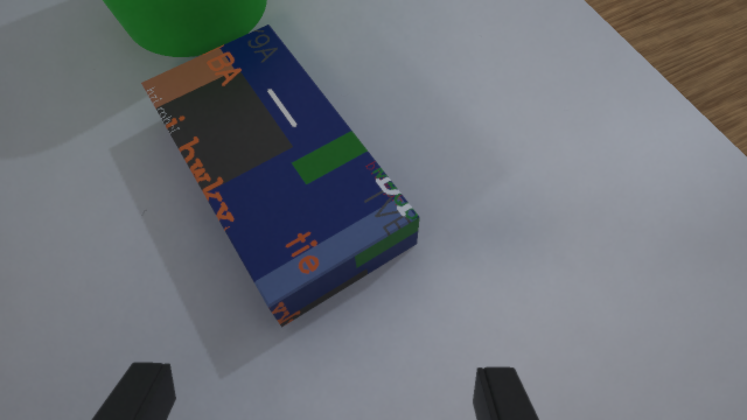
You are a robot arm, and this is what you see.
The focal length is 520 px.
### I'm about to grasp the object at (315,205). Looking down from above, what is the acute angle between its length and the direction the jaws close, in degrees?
57

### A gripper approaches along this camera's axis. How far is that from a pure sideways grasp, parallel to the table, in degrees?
62

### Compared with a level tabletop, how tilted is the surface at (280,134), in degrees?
0

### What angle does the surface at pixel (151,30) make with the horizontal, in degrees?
84

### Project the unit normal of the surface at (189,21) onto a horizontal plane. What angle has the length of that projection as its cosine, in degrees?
6

